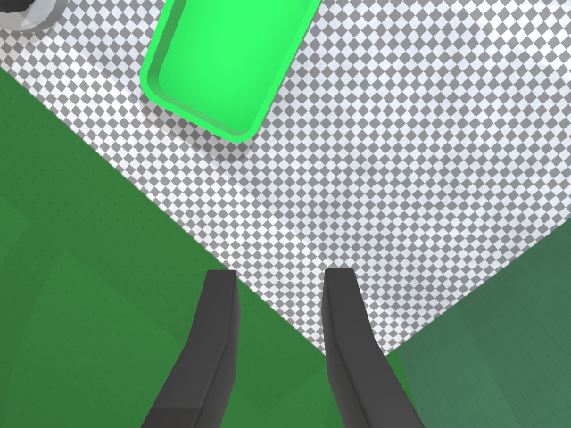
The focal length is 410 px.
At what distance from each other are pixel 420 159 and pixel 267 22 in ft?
0.62

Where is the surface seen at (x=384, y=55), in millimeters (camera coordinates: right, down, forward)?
(88, -141, 367)

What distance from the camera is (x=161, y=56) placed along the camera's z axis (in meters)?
0.37

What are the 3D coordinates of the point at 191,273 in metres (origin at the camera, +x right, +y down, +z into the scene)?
(-0.308, 0.194, 1.344)

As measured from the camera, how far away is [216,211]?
0.42 metres

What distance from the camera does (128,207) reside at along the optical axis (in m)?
1.28

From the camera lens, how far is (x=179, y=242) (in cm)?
131.1

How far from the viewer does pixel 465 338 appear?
621mm

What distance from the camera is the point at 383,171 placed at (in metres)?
0.40

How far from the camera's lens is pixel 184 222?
42.8 cm

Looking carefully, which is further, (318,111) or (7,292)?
(7,292)

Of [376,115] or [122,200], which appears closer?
[376,115]

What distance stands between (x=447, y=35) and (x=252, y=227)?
0.25m

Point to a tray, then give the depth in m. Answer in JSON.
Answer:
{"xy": [224, 60], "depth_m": 0.372}

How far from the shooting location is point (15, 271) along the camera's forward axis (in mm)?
1378

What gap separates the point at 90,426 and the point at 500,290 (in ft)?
5.22

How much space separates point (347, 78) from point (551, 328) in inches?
16.39
